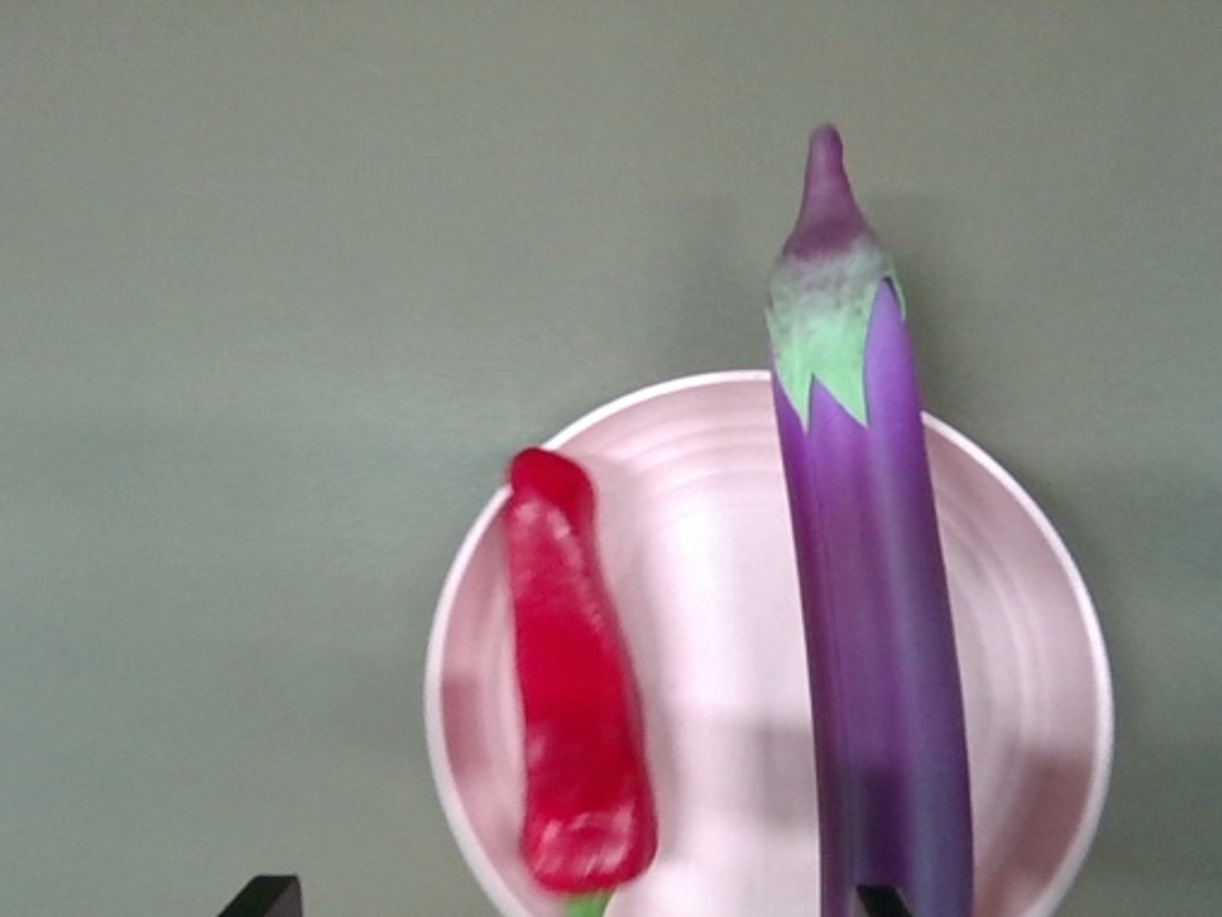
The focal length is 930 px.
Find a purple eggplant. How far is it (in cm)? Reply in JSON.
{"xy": [882, 625], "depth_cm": 23.0}
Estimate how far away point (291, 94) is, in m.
0.316
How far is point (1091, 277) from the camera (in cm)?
26.7
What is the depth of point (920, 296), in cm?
27.7
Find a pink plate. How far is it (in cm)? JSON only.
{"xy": [702, 601], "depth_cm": 29.3}
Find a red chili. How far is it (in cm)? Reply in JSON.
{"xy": [574, 699], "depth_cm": 27.2}
